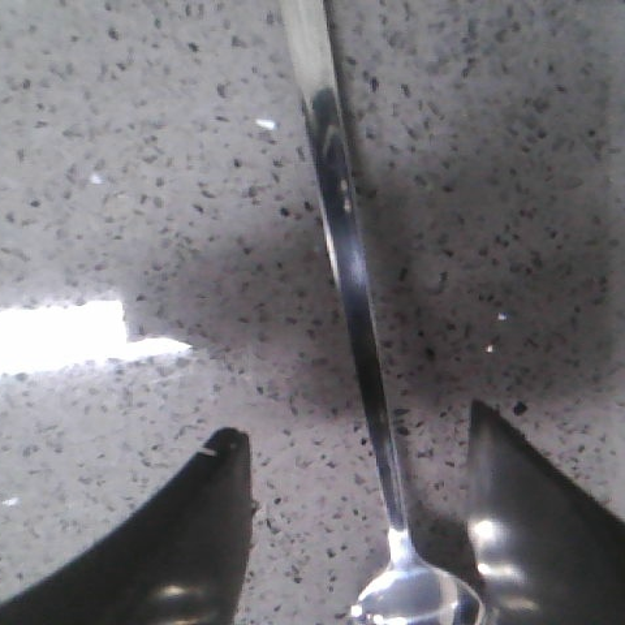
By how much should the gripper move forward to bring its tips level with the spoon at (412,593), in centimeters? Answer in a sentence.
Ignoring sideways offset, the spoon at (412,593) is ahead of the fingertips along the tool axis by 3.3 centimeters.
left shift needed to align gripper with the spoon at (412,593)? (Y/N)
N
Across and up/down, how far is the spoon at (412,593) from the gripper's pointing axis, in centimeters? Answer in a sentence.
The gripper should go 1.3 centimeters to the right and 6.1 centimeters down.
